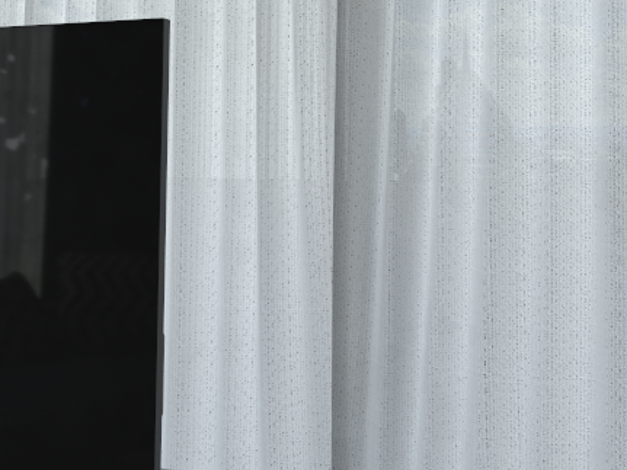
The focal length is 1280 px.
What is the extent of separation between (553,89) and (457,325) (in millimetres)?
586

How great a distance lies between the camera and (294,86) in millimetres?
3214

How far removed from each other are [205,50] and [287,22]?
0.24 metres

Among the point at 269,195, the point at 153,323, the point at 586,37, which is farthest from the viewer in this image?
the point at 269,195

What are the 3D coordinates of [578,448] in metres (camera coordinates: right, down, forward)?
(0.58, 0.46, 2.94)

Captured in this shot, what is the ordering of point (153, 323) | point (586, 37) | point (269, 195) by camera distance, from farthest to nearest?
point (269, 195), point (586, 37), point (153, 323)

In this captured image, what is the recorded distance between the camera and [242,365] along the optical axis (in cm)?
328

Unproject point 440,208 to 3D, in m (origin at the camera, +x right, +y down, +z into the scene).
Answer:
(0.29, -0.06, 3.00)

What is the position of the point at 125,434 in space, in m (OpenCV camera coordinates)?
(-0.26, 0.28, 1.82)

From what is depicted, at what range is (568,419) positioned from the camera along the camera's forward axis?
9.60 feet

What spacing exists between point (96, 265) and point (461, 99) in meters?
1.39

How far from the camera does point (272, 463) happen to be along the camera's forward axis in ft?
10.5

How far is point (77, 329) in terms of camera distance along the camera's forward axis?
72.8 inches

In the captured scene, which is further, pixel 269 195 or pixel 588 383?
pixel 269 195

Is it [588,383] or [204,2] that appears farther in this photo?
[204,2]

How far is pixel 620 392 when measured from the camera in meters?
2.83

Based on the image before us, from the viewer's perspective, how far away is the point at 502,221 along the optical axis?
293 cm

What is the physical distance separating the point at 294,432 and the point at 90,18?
1.24m

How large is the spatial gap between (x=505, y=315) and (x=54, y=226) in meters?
1.37

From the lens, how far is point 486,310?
2944 millimetres

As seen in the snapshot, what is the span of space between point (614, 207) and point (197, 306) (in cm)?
109

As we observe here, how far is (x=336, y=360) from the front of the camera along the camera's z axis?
10.3ft

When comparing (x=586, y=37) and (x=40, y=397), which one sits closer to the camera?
(x=40, y=397)
